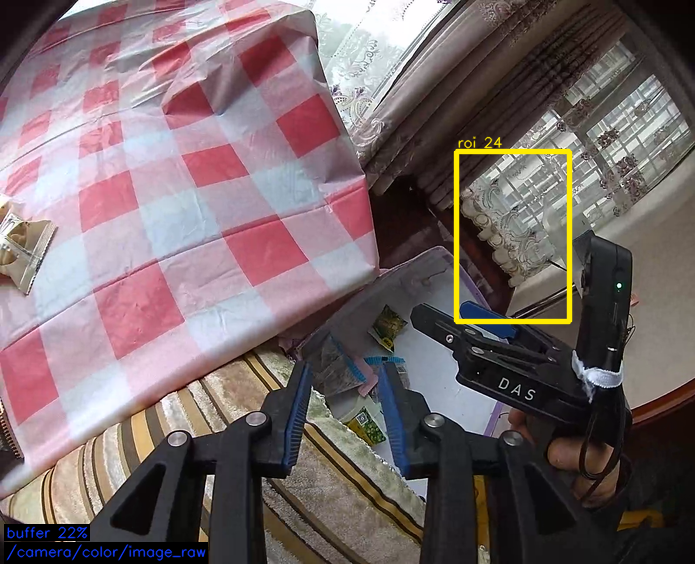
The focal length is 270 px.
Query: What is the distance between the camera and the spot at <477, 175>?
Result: It's roughly 127.2 centimetres from the lens.
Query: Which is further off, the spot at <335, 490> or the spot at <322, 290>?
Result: The spot at <322, 290> sits farther back.
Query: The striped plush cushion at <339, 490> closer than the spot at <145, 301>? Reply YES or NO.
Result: YES
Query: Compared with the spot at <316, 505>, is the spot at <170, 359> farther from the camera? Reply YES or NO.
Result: YES
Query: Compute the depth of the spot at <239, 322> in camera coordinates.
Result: Somewhere near 17.2 centimetres.
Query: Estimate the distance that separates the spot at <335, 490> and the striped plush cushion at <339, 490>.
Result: About 0.2 centimetres.
